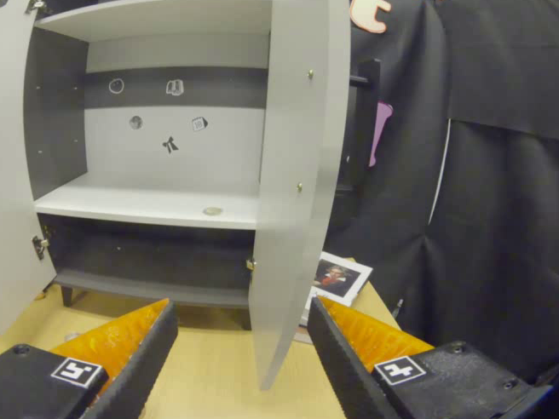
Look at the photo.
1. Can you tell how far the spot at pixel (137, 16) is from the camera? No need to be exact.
The spot at pixel (137, 16) sits about 348 millimetres away.
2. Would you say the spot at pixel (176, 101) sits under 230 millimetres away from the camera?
nope
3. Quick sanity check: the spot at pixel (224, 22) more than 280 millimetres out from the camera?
yep
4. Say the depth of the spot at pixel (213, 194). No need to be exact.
It's 570 millimetres away.
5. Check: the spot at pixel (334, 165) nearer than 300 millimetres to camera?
yep
